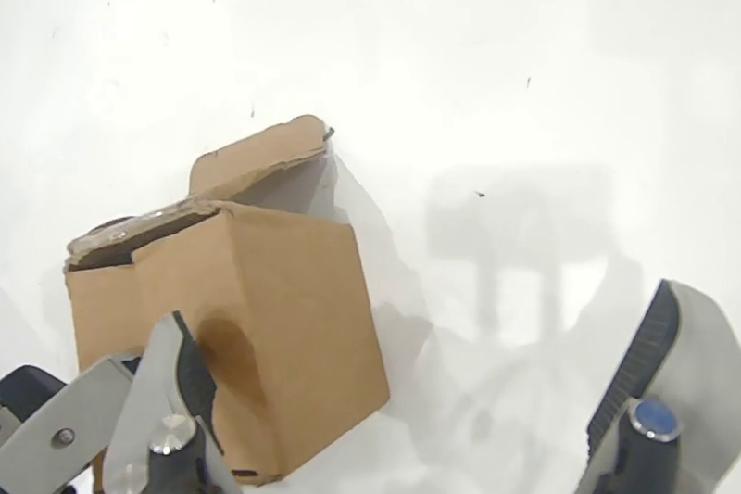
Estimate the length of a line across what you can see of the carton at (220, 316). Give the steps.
True span ≈ 11.7 cm
Edge pixels: (77, 355), (365, 278)
Apparent span = √((365 − 77)² + (355 − 278)²) = 298 px
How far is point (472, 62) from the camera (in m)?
0.180
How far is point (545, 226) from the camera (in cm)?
17.3
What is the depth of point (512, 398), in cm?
17.7
